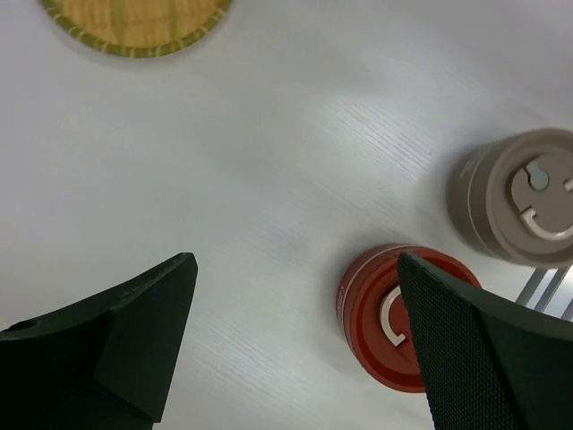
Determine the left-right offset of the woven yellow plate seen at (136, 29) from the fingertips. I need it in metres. left 0.135
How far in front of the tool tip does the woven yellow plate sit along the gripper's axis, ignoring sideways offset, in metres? 0.230
